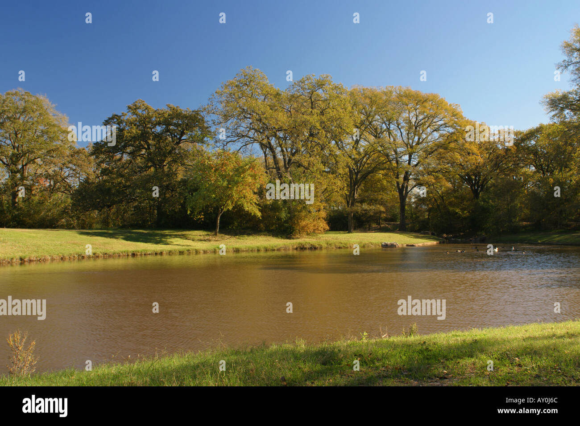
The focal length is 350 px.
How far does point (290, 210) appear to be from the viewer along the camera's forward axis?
37406 millimetres

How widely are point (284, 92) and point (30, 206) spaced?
29.0 metres

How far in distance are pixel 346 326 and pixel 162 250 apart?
2173 centimetres

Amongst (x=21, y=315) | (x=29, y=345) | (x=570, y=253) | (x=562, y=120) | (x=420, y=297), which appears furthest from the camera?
(x=562, y=120)

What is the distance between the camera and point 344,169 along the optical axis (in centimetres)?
3947

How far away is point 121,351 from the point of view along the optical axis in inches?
290

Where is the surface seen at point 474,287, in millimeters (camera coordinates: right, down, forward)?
(7358, 2988, 13930)

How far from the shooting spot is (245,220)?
3884 cm

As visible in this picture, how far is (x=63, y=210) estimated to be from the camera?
36.3 metres

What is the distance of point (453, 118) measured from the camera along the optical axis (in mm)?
45656

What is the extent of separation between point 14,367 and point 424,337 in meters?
7.23

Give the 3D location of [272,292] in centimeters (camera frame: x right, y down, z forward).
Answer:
(-65, 304, 1324)

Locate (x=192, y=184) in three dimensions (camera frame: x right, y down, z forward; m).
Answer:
(-9.50, -2.77, 34.09)

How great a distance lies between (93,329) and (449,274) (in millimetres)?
15504

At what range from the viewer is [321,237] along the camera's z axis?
3806cm

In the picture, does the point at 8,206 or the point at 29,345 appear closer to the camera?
the point at 29,345

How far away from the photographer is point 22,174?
36.0 m

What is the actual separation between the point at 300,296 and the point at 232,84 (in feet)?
91.2

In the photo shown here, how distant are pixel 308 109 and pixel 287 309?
1148 inches

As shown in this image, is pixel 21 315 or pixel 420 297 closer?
pixel 21 315

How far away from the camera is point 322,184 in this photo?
3725 centimetres

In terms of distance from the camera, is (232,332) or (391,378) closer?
(391,378)
